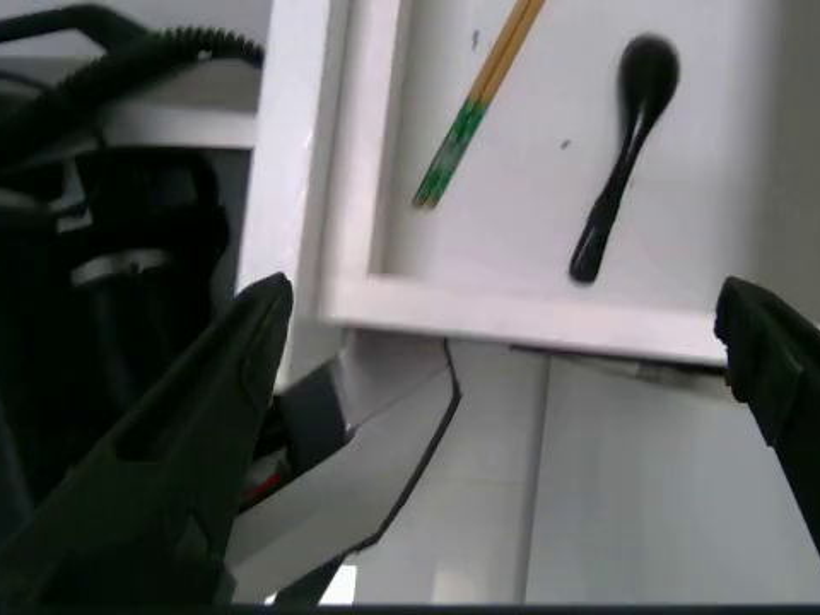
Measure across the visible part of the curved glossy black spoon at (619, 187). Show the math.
Real size ≈ 15.4 cm
Edges: (597, 276), (657, 38)
Size in the image = sqrt((657 - 597)^2 + (276 - 38)^2) = 245 px
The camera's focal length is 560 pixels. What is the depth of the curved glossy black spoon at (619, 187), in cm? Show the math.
Depth = focal length * real size / size in the image = 560 * 15.4 / 245 = 35.2 cm
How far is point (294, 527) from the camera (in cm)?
45.7
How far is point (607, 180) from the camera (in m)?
0.349
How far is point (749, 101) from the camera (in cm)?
35.1
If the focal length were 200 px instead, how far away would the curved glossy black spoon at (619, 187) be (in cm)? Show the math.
Depth = focal length * real size / size in the image = 200 * 15.4 / 245 = 12.6 cm
